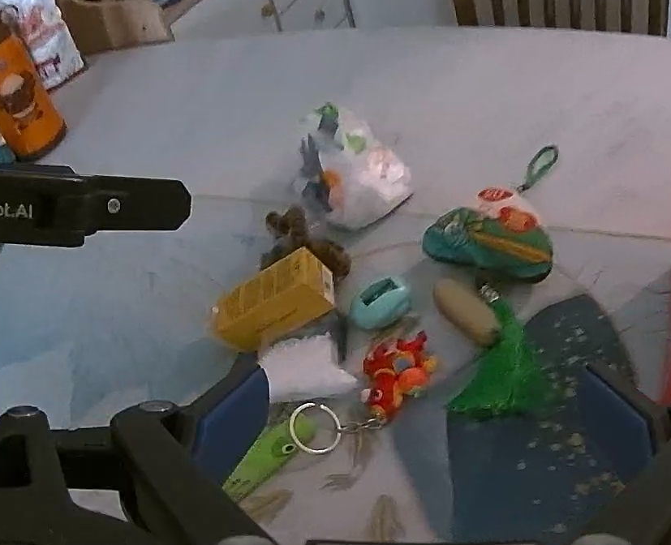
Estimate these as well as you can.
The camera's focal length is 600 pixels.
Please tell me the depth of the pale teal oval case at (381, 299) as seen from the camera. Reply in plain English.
Its depth is about 37.0 cm.
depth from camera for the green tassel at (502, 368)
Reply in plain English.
That's 33.0 cm.
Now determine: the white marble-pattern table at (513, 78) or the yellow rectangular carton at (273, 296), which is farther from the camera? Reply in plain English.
That's the white marble-pattern table.
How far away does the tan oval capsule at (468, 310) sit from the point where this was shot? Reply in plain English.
Looks like 34.7 cm.
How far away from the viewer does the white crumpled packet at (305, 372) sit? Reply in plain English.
The camera is 35.3 cm from the white crumpled packet at (305, 372).
